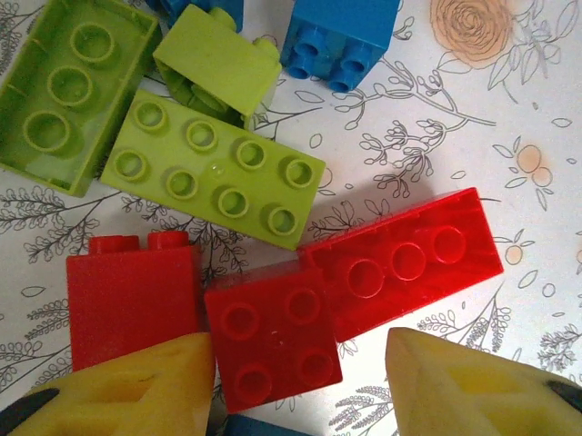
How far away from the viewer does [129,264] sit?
0.305 feet

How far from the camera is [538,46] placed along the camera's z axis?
156 millimetres

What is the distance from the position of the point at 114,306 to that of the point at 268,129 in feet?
0.26

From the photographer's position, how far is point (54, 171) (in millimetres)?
114

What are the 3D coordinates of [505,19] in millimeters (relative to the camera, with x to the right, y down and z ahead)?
(93, -87, 154)

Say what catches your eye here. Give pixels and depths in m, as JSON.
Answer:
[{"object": "red square brick", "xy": [273, 341], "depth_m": 0.088}]

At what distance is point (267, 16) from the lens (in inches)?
5.34

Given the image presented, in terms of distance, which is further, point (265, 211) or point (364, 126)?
point (364, 126)

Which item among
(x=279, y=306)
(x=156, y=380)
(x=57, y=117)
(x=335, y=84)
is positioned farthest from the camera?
(x=335, y=84)

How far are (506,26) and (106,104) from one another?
0.17 m

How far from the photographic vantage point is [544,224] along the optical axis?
0.15 meters

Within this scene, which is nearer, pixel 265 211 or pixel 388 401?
pixel 265 211

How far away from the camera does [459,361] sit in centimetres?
7.1

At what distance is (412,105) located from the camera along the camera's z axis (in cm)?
14.4

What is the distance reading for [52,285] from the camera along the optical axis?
0.12 metres

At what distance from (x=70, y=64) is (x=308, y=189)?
88 mm

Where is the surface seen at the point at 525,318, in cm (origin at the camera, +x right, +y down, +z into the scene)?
(9.7, 4.2, 14.7)

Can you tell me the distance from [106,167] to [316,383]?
0.09 metres
